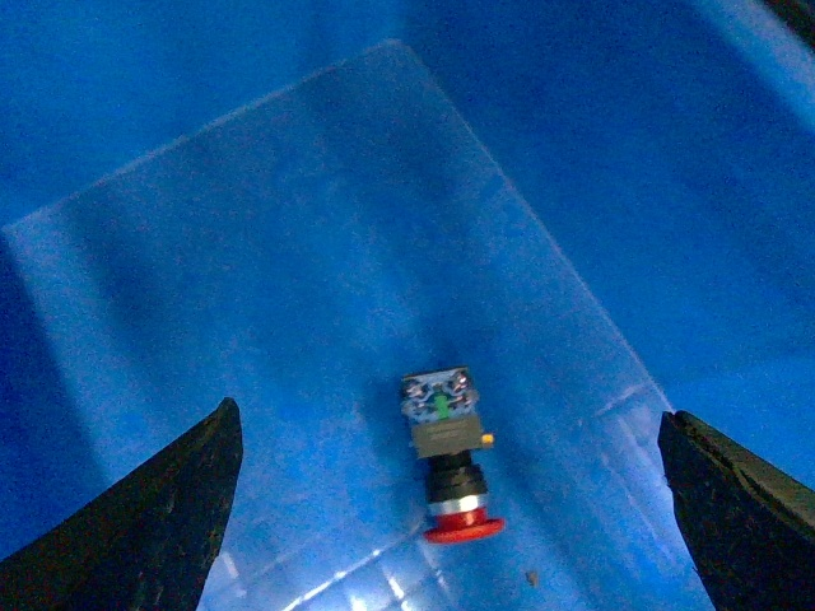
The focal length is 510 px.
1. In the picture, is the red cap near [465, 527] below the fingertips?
Yes.
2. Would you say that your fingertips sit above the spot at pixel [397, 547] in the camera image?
Yes.
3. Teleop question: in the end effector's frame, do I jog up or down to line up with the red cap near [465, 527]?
Down.
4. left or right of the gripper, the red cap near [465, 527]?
Right.
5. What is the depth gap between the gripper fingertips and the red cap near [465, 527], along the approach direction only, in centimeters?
Roughly 6.9 cm.
